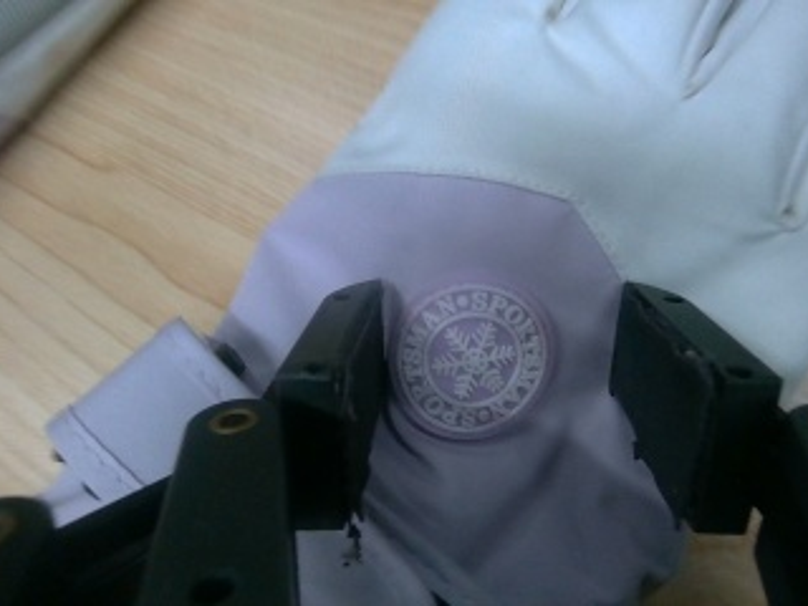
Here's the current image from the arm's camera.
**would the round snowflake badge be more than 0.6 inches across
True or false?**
True

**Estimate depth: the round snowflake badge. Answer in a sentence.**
The camera is 3.7 inches from the round snowflake badge.

